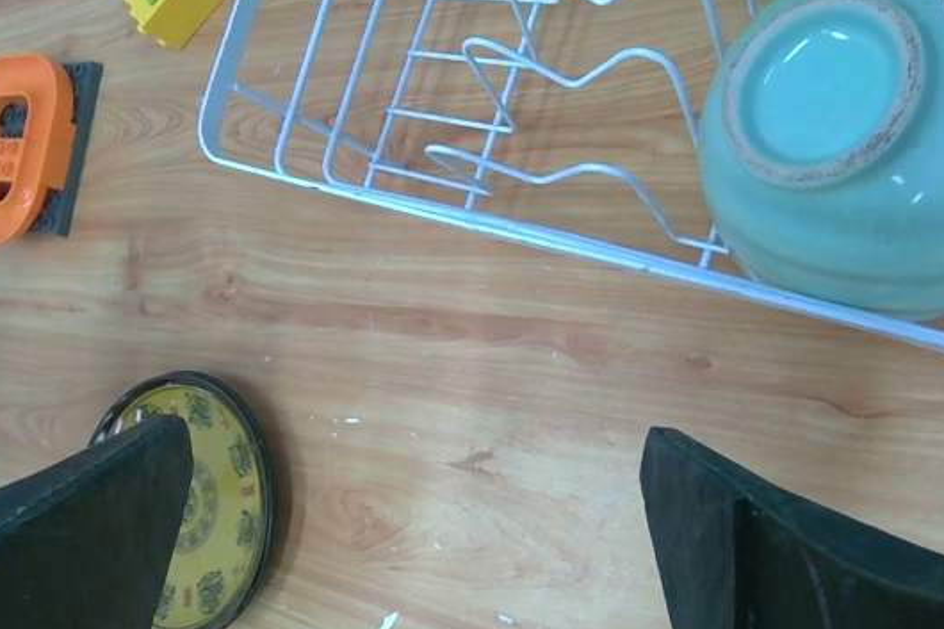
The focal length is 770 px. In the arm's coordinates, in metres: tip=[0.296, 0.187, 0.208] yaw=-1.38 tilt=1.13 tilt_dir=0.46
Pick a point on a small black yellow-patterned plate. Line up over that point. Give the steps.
Small black yellow-patterned plate: pixel (216, 565)
Spot straight below the gripper: (666, 458)
Gap right in the image ≈ -0.245 m
Gap up in the image ≈ -0.054 m
Image right, in the arm's axes = (cos(yaw), sin(yaw)) = (cos(-1.38), sin(-1.38)) = (0.190, -0.982)
Image up, in the arm's axes = (-sin(yaw), cos(yaw)) = (0.982, 0.190)
Move = gap right × image right + gap up × image up = -0.245 × (0.190, -0.982) + (-0.054) × (0.982, 0.190) = (-0.100, 0.230) m
Target = tip + move = (0.296, 0.187) + (-0.100, 0.230) = (0.196, 0.417) m
Length of the move = √((-0.100)² + 0.230²) = 0.251 m
Already lined up (within 0.02 m)? 0.251 ≥ 0.02, so no
